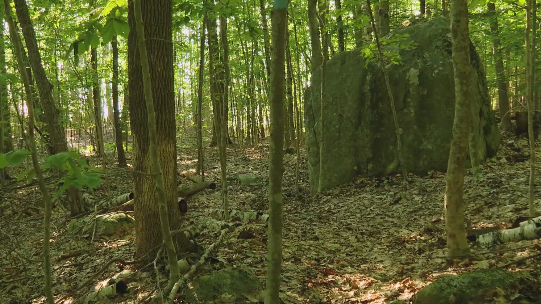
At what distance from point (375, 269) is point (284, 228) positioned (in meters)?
2.20

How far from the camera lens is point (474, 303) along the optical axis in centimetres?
304

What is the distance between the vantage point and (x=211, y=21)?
35.0 ft

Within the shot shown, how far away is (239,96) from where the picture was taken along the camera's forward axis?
20.4 metres

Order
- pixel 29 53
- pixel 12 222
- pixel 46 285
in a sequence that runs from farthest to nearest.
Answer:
pixel 12 222
pixel 29 53
pixel 46 285

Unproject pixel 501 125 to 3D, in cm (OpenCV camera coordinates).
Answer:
(676, -78, 1075)

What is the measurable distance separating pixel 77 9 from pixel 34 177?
1062 centimetres

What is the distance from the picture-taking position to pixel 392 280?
415cm

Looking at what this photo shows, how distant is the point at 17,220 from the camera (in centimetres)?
842

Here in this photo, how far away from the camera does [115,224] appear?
657cm

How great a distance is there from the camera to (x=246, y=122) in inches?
862

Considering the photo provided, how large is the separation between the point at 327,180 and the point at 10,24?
8.10m

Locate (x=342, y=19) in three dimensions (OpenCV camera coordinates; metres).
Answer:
(2.53, -4.66, 12.54)

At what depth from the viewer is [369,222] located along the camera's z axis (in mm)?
6608

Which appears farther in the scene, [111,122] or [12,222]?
[111,122]

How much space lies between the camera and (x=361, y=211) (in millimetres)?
7251

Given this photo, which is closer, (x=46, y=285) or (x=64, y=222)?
(x=46, y=285)

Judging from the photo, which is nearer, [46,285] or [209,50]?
[46,285]

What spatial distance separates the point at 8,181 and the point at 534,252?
43.1 feet

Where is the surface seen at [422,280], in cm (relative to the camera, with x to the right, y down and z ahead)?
(162, 137, 394)

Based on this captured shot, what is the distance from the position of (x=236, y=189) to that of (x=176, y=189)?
5.88m

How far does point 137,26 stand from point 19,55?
891 millimetres

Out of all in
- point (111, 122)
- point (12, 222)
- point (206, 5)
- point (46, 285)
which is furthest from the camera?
point (111, 122)
